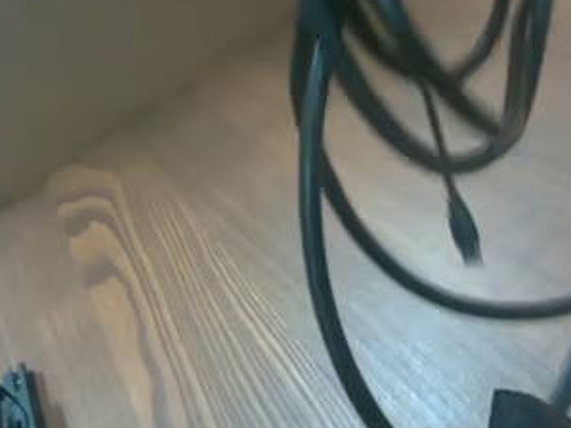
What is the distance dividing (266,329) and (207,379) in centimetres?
6.6

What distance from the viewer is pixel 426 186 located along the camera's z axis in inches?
23.57

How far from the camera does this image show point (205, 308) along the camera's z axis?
1.965 feet

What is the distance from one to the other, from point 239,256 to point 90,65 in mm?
457

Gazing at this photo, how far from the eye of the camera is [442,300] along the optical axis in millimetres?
497

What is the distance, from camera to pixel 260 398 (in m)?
0.498

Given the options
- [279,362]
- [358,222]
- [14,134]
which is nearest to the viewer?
[279,362]

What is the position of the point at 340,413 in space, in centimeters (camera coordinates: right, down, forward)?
(4.0, 14.6, 46.1)

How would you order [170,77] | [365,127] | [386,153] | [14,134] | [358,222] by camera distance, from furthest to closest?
[170,77] → [14,134] → [365,127] → [386,153] → [358,222]

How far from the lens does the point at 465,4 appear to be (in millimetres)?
817

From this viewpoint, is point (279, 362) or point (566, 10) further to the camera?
point (566, 10)

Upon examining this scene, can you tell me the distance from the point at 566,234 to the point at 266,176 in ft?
1.089

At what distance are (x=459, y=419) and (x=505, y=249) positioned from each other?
0.495ft

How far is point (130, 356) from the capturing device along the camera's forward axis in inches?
23.33

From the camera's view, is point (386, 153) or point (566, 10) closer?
point (386, 153)

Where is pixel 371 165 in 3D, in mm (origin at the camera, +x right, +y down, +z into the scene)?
(89, -51, 653)

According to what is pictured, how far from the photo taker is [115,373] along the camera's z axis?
1.915 feet

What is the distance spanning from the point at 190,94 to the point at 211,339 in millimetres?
501

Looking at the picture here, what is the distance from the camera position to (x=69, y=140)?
0.946 meters

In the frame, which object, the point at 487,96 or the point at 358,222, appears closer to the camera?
the point at 358,222

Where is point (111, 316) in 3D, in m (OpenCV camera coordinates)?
(-0.184, 0.108, 0.648)

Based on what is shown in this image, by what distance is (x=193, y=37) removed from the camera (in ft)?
3.165

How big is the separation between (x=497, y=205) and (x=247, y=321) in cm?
24.2
